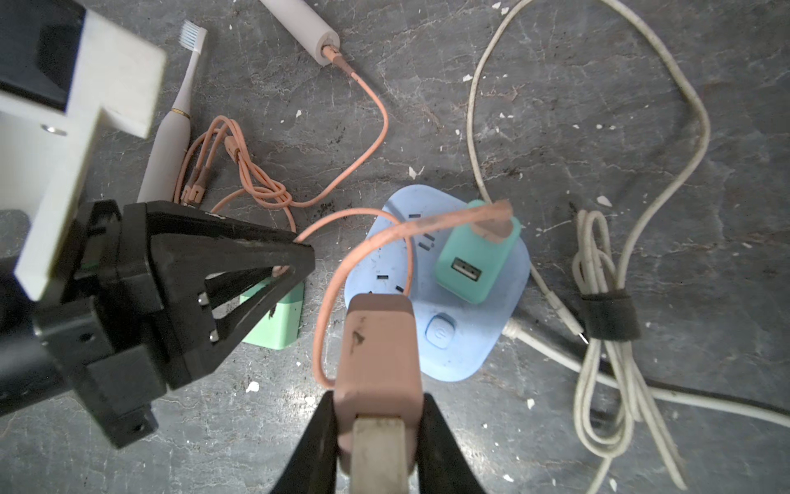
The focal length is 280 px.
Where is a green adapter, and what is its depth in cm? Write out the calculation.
Pixel: (473, 256)
Edge pixels: (449, 237), (502, 265)
Span in the image = √((502 - 449)² + (265 - 237)²) = 60 px
Actual span ≈ 2.5 cm
Depth = focal length × actual span / span in the image = 280 × 2.5 / 60 = 11.7 cm
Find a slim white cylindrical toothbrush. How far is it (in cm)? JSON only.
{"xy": [171, 141], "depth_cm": 23.9}
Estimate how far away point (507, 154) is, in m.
0.192
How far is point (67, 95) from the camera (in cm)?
7.9
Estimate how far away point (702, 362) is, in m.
0.160
